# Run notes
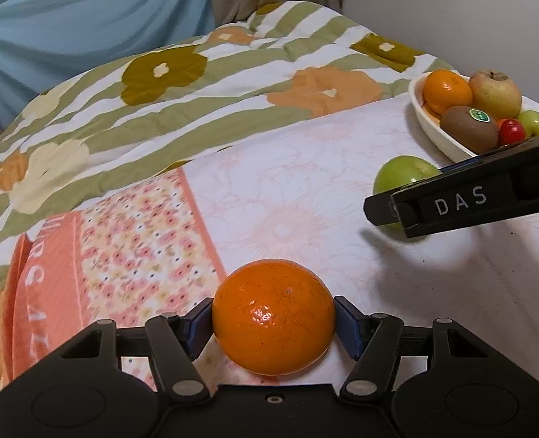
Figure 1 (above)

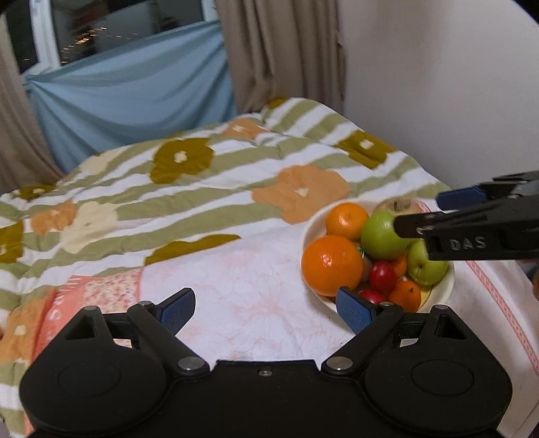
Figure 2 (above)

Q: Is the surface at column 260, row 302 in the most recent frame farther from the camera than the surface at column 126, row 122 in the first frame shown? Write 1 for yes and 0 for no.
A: 0
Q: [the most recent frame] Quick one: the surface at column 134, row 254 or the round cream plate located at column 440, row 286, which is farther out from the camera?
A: the surface at column 134, row 254
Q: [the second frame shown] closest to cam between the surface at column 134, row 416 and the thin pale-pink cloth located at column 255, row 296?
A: the surface at column 134, row 416
